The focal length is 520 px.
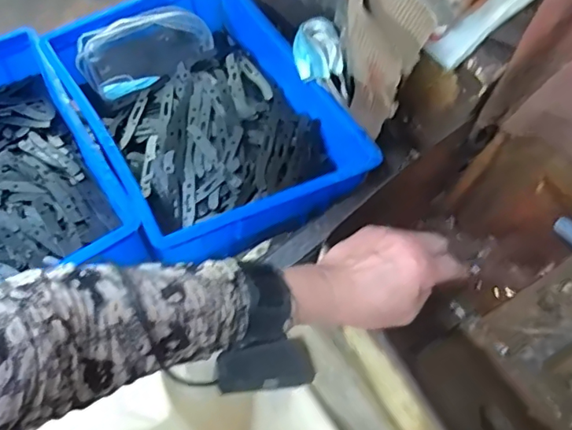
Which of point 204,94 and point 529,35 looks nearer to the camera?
point 529,35

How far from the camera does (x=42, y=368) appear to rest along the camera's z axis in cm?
27.2

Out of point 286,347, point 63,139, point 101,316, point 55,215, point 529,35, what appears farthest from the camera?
point 63,139

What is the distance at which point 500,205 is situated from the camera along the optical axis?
62.1cm

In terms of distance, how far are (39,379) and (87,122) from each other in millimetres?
461

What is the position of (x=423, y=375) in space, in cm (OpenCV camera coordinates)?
(13.7, 16.3, 55.7)

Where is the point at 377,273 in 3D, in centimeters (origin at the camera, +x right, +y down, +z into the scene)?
(7.2, 4.7, 43.5)

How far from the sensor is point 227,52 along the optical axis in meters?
0.818

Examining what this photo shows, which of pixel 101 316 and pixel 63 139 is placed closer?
pixel 101 316

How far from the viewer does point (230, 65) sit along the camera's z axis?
0.796 meters

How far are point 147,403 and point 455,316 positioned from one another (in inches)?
14.40

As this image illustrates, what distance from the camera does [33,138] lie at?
0.720 meters

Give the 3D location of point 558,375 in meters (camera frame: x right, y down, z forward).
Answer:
(0.277, 0.164, 0.577)

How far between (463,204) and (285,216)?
0.716 ft

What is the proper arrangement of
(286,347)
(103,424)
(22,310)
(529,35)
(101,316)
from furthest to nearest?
(529,35) > (103,424) > (286,347) > (101,316) > (22,310)

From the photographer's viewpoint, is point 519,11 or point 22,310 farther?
point 519,11

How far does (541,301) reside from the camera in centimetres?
56.6

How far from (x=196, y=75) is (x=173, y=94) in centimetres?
4.9

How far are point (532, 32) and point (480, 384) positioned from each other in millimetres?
371

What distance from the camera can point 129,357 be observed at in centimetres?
32.9

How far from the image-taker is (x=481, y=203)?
25.07 inches

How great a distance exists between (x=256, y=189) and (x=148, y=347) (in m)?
0.380

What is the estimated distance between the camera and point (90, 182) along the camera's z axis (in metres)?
0.685
